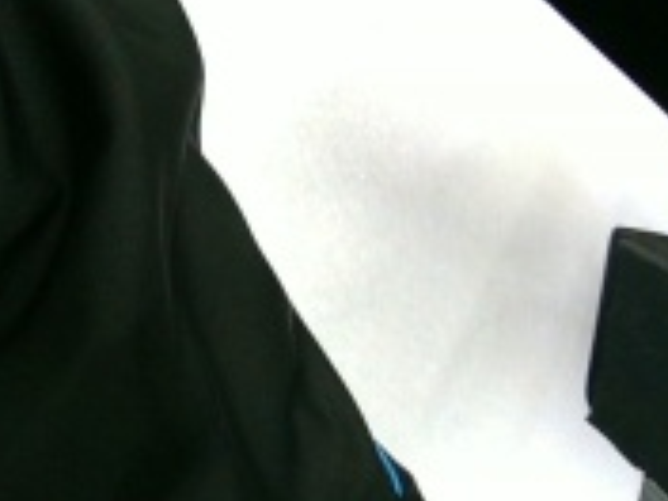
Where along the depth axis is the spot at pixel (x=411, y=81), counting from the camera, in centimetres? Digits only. 35.1
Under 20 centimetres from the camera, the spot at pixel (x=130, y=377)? yep
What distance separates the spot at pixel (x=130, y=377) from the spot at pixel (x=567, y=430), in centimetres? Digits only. 22.1
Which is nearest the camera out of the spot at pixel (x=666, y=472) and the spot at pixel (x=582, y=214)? spot at pixel (x=666, y=472)
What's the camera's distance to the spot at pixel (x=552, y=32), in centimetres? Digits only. 44.8
